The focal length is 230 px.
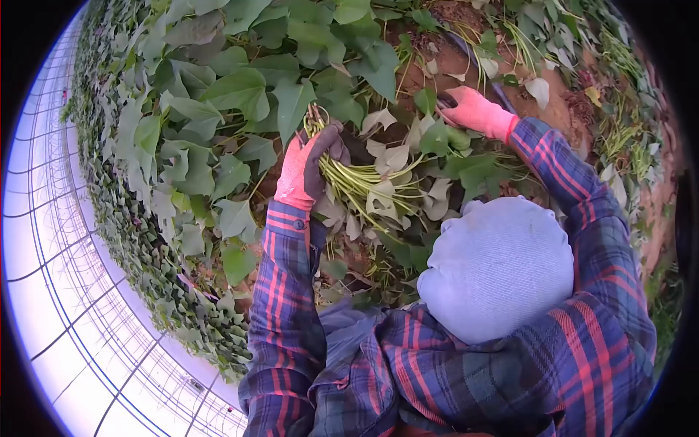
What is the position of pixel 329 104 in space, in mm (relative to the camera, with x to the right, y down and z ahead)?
(-31, -185, 307)

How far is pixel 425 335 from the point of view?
16.9 cm

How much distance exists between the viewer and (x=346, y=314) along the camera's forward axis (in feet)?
1.830

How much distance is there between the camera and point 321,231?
1.308 feet

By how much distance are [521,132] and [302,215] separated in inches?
13.62

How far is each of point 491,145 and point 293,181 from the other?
0.356 m

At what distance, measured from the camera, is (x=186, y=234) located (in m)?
0.467

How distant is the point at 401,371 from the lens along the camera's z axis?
0.459 ft

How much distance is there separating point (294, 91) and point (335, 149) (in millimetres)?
109

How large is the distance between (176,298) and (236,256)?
1000mm

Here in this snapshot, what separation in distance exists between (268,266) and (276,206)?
0.086 m

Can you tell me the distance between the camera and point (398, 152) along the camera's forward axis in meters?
0.346

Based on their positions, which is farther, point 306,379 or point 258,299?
point 258,299

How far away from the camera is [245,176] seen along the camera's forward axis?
344 millimetres

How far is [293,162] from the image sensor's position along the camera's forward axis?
10.98 inches

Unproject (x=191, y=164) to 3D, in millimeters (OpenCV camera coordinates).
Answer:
(-244, -95, 274)

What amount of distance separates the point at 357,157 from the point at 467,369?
375 mm

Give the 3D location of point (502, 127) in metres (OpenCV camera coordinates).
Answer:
(0.230, -0.150, 0.257)

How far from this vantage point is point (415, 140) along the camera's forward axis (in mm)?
331
